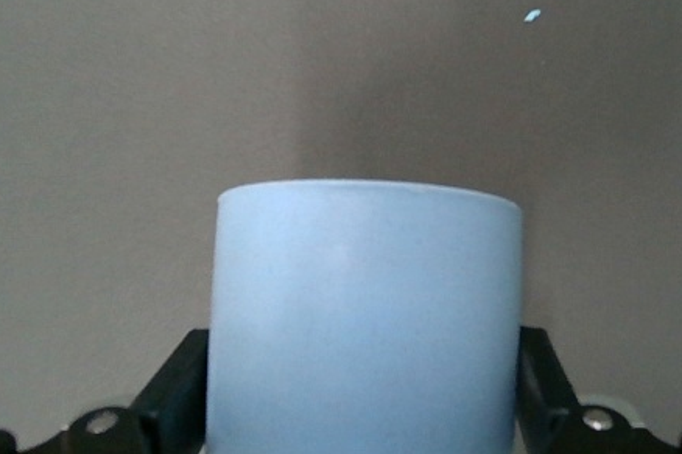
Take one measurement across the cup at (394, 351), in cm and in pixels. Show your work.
True size ≈ 6.4 cm
Edge pixels: (208, 347), (515, 354)
Apparent size = √((515 − 208)² + (354 − 347)²) = 307 px
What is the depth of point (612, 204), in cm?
26.2
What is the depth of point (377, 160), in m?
0.256
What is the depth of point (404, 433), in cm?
10.7
